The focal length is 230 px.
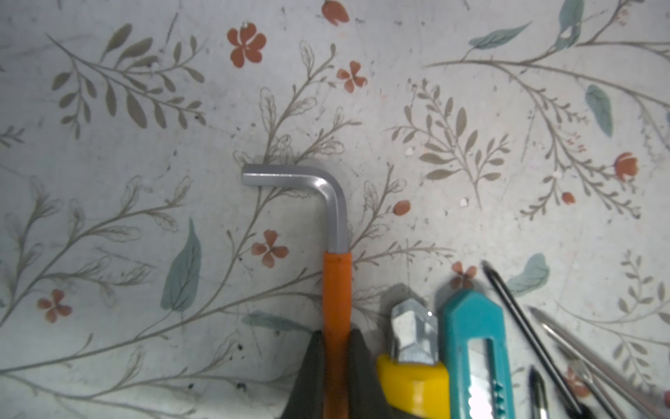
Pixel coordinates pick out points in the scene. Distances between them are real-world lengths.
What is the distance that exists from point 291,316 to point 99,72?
0.397 feet

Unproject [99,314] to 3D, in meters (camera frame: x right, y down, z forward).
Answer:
(-0.095, 0.040, 0.095)

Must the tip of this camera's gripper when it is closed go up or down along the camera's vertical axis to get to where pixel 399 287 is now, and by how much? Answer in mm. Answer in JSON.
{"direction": "up", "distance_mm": 20}

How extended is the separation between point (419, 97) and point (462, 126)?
0.02m

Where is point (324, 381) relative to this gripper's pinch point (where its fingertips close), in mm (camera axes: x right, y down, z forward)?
(-3, 7, -9)

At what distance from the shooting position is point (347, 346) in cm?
9.1

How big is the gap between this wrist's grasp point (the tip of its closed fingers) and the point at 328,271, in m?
0.03

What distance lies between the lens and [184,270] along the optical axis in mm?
96

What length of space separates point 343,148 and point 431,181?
0.133 feet

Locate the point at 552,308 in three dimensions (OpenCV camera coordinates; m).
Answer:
(0.096, 0.041, 0.104)

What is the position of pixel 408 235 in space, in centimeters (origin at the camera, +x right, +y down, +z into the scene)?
(3.1, 1.0, 10.1)

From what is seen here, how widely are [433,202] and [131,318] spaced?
0.13 m

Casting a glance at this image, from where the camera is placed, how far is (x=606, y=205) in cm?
10.5

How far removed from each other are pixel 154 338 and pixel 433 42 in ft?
0.54

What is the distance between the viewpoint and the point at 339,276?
0.09 m

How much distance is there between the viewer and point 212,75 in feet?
0.32

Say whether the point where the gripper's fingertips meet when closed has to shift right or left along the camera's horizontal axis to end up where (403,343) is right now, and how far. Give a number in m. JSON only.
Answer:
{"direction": "right", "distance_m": 0.028}

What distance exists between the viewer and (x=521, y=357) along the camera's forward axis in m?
0.10

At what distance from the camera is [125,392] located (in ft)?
0.31

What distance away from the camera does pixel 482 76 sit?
0.336 ft

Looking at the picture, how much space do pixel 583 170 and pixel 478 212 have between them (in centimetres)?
5.2

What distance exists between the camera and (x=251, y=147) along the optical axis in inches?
3.84
